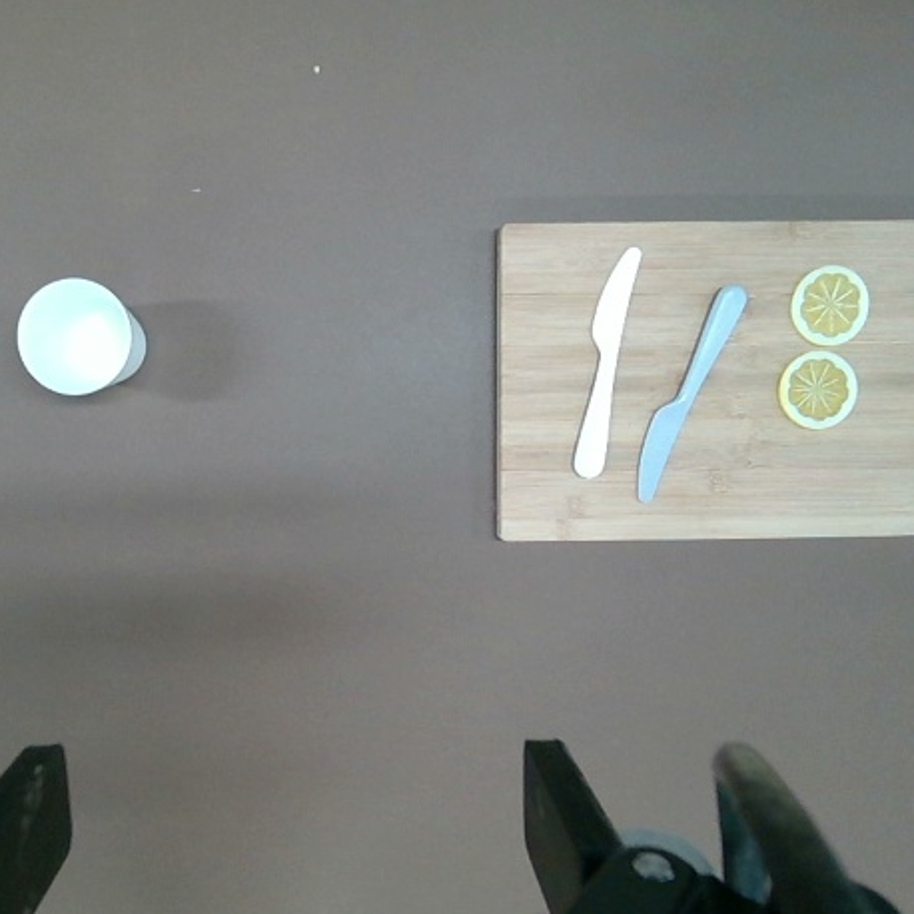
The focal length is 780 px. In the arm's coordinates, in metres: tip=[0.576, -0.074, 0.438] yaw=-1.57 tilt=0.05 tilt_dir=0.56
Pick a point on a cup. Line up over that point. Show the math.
Cup: at (82, 344)
Going straight down, the gripper lands at: (341, 505)
Gap right in the image ~ -0.173 m
Gap up in the image ~ 0.120 m
Image right, in the arm's axes = (cos(yaw), sin(yaw)) = (cos(-1.57), sin(-1.57)) = (0.001, -1.000)
Image up, in the arm's axes = (-sin(yaw), cos(yaw)) = (1.000, 0.001)
Move = gap right * image right + gap up * image up = -0.173 * (0.001, -1.000) + 0.120 * (1.000, 0.001) = (0.120, 0.173) m
New position = tip + move = (0.576, -0.074) + (0.120, 0.173) = (0.696, 0.099) m
Length of the move = sqrt(0.120**2 + 0.173**2) = 0.211 m
Already lined up (within 0.02 m)? 0.211 >= 0.02, so no
